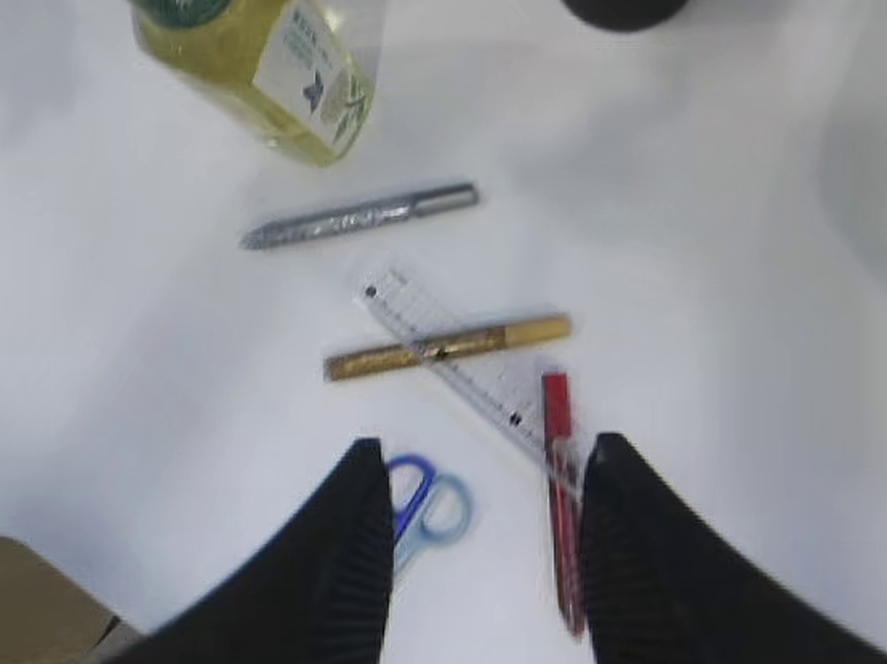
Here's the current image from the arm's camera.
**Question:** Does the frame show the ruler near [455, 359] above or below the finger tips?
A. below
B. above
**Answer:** B. above

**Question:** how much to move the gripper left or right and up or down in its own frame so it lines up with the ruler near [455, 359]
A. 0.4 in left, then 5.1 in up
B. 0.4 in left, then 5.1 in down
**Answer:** B. 0.4 in left, then 5.1 in down

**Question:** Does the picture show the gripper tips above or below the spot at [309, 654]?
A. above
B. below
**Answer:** A. above

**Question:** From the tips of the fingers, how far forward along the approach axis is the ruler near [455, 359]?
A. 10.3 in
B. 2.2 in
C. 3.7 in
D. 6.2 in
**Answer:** A. 10.3 in

